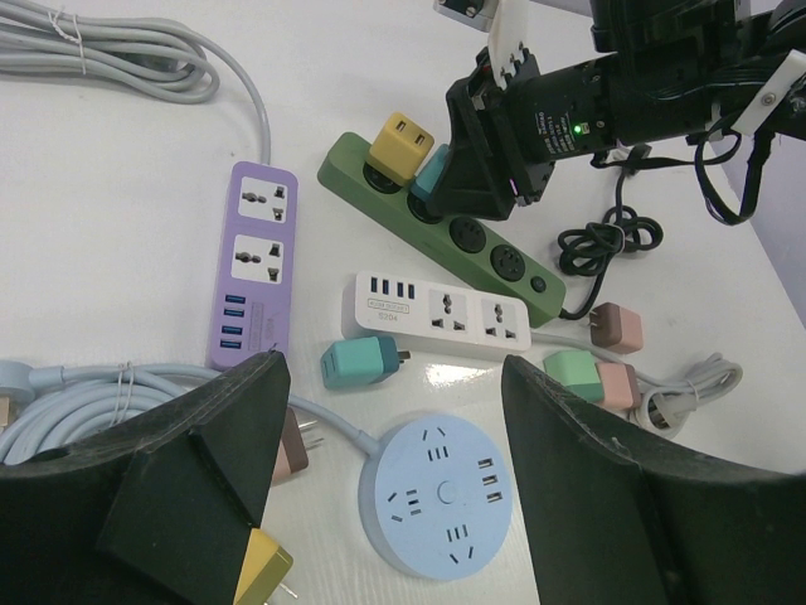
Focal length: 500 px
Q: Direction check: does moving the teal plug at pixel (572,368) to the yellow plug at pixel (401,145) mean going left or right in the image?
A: Left
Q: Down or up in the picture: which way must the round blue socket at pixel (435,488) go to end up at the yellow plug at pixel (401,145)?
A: Up
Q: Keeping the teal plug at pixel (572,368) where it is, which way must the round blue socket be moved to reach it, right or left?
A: Right
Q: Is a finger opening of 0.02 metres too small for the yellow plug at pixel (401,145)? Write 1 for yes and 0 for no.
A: 1
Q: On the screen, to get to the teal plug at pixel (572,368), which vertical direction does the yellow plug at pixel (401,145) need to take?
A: Down
